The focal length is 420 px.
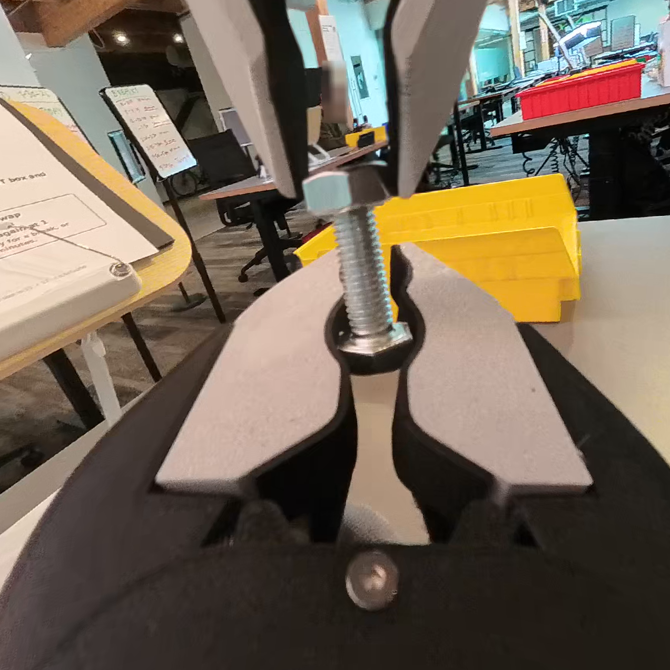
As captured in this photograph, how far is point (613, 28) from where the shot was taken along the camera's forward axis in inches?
167.99

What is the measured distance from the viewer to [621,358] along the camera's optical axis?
0.330 meters

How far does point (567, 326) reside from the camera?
1.266 feet

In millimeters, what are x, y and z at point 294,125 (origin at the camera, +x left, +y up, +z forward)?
(7, 40, 77)

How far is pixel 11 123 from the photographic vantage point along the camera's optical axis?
0.343 meters

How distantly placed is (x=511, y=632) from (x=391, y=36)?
0.263 feet

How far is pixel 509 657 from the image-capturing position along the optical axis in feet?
0.151

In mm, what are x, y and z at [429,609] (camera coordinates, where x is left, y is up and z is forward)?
(-11, -30, 50)

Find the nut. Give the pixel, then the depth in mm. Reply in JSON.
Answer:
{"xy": [374, 338], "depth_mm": 88}

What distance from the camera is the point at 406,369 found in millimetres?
83

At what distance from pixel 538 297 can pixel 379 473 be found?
0.223 metres

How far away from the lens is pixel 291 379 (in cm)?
8.3

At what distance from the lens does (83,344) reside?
1.014 ft
